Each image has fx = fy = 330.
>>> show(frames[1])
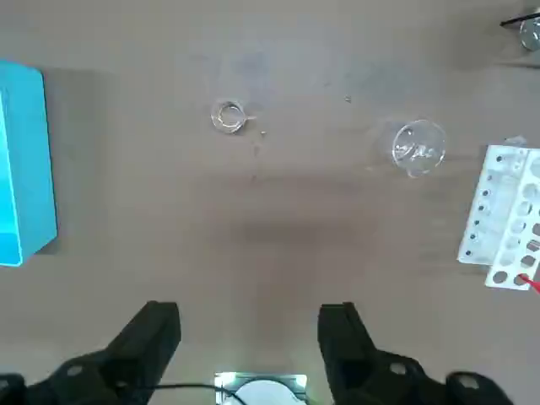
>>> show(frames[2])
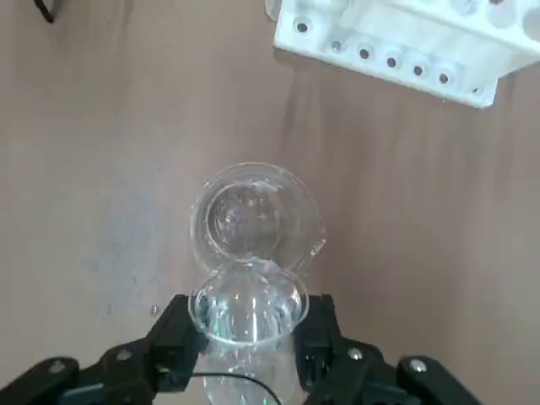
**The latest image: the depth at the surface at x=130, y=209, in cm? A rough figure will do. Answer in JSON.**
{"value_cm": 28}

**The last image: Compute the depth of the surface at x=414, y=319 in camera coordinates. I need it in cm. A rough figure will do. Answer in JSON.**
{"value_cm": 31}

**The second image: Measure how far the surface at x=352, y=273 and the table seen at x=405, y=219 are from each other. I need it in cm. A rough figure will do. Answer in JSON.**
{"value_cm": 7}

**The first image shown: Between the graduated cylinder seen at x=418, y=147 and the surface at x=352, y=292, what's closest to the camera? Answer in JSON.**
{"value": "graduated cylinder seen at x=418, y=147"}

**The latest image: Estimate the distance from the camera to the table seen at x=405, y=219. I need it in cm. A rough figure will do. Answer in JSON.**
{"value_cm": 31}

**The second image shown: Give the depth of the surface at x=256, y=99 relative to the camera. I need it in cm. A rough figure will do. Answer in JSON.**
{"value_cm": 29}

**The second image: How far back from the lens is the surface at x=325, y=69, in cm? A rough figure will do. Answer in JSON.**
{"value_cm": 30}

